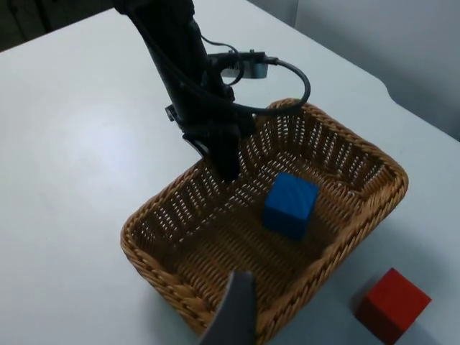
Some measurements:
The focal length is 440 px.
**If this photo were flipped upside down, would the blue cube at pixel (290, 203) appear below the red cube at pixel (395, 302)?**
yes

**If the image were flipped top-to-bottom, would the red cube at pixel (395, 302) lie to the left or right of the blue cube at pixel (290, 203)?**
right

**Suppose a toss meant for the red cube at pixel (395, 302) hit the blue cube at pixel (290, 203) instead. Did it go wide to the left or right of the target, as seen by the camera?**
left

